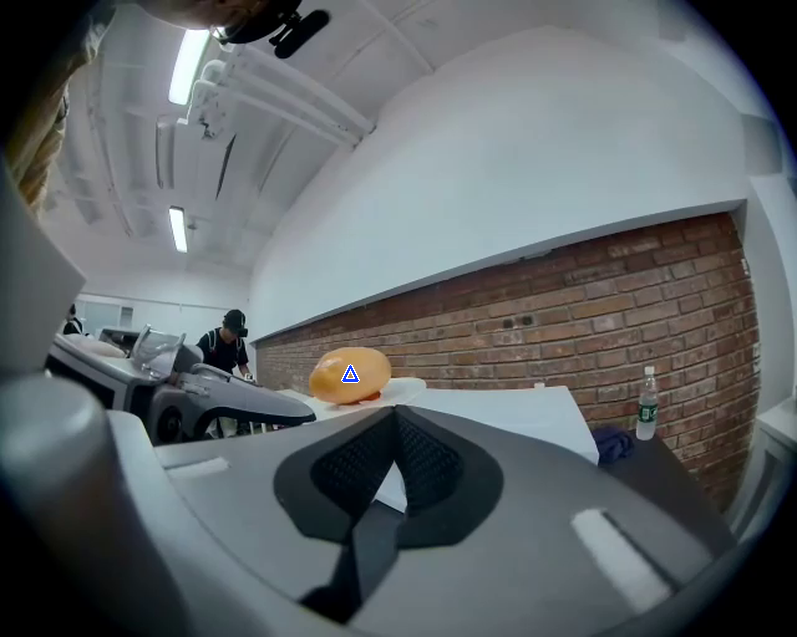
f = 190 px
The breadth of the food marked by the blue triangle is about 0.060 metres.
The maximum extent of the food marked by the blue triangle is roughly 0.090 metres.
